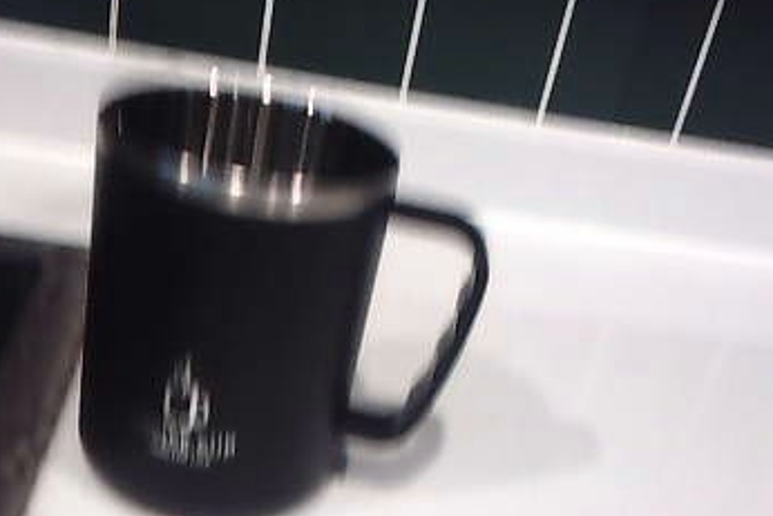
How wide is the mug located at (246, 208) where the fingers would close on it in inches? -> approximately 4.4 inches
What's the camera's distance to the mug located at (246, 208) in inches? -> approximately 9.8 inches
